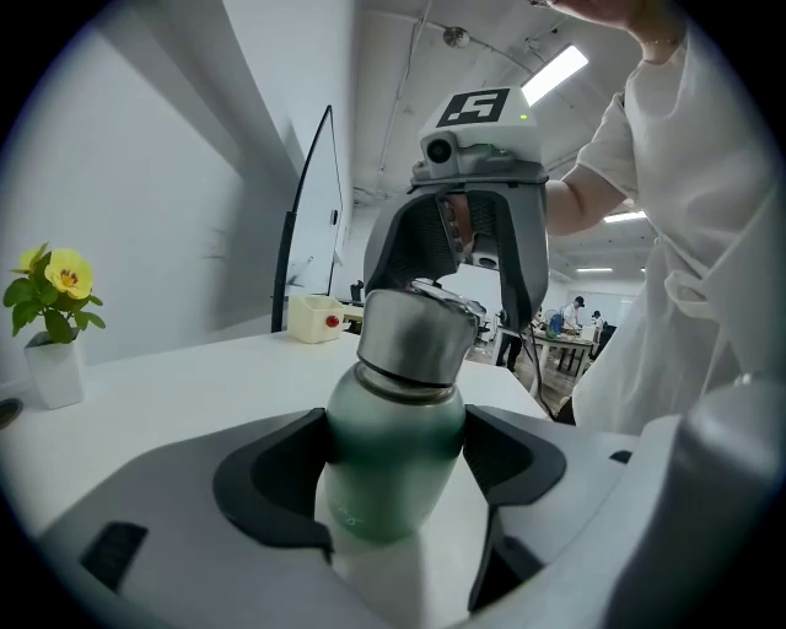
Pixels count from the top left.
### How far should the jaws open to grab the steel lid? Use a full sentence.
A grasp on the steel lid requires a jaw opening of about 5.0 centimetres.

